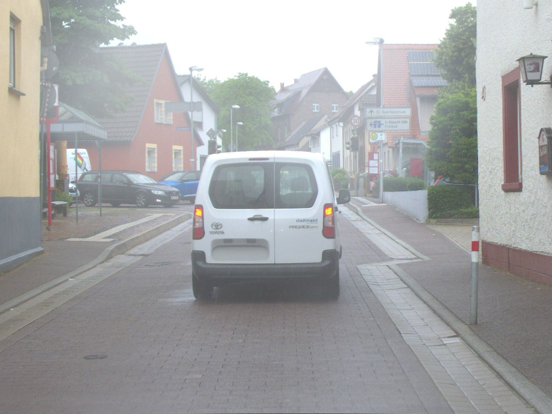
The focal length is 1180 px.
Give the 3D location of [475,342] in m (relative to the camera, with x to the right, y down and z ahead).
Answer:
(1.77, 1.20, 10.51)

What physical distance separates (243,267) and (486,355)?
4.33 meters

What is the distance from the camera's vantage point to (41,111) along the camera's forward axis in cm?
2035

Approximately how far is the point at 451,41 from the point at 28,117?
34.8m

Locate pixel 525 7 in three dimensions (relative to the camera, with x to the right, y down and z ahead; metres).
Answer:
(3.27, -2.59, 15.41)

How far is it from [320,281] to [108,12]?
24.3m

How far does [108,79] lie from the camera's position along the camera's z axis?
1407 inches

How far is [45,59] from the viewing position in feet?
67.4

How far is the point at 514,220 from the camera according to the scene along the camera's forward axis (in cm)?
1645

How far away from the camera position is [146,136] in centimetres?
5886

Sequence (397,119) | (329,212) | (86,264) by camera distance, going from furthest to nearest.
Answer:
1. (397,119)
2. (86,264)
3. (329,212)

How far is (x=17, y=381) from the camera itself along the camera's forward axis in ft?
30.3

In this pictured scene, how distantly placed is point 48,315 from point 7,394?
15.4ft

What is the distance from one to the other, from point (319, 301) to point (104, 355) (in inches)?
157

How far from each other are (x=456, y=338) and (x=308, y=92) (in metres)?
3.78

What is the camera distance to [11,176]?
57.9 ft

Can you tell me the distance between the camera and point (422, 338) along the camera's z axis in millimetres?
11226

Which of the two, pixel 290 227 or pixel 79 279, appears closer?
pixel 290 227

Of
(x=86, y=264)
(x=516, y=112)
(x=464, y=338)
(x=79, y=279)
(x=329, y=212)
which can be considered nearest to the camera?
(x=464, y=338)

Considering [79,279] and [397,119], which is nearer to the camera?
[79,279]

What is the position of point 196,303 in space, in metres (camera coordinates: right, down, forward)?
(-0.92, 1.10, 13.63)

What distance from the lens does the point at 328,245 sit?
532 inches

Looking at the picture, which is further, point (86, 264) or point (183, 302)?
point (86, 264)
